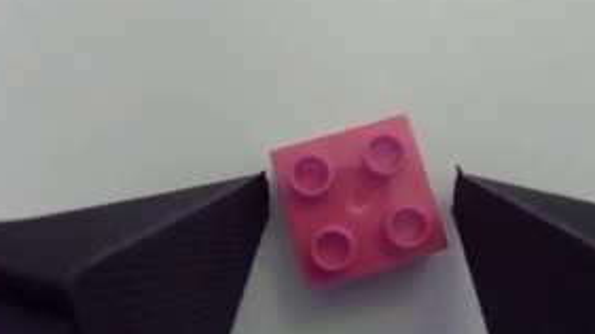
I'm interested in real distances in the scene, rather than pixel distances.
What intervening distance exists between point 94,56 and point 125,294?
0.10 m

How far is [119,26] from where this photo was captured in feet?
0.43

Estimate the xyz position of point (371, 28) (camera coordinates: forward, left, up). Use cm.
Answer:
(12.6, -2.0, 3.8)

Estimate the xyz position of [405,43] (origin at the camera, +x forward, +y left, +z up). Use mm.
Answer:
(124, -29, 33)

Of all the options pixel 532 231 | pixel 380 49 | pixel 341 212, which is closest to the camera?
pixel 532 231

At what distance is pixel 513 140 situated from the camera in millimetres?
119

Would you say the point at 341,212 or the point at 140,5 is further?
the point at 140,5

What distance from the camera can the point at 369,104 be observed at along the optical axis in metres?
0.12

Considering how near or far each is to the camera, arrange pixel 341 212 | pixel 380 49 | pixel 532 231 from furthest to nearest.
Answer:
pixel 380 49 → pixel 341 212 → pixel 532 231

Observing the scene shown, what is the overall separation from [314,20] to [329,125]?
30 millimetres

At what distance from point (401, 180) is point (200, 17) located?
7.3cm

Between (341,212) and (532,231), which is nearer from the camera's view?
(532,231)

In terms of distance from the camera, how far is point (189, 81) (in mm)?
128

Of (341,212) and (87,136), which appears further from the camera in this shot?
(87,136)

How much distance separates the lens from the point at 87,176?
12.7cm

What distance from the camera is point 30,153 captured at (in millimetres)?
130

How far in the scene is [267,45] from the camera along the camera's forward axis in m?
0.13

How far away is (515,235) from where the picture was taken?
74 millimetres

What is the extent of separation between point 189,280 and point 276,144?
56mm

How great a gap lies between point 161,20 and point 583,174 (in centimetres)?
12.8

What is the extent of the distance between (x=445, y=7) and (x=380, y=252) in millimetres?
71

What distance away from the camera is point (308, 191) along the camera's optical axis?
0.340 feet

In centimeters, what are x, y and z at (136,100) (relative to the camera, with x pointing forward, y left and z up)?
(12.9, 4.5, 1.7)
